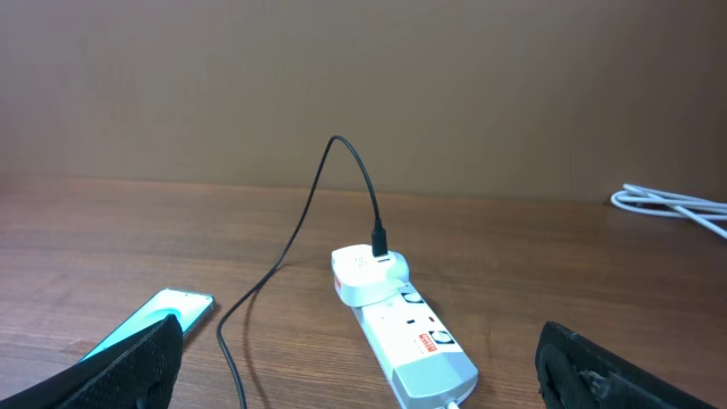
- Turn this photo 90° to the right: does the phone end up below or above the white plug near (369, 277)?
A) above
B) below
- A
- If one person said the phone is left of the white plug and another said the white plug is left of the phone, which claim would be wrong, the second claim or the first claim?
A) the second claim
B) the first claim
- A
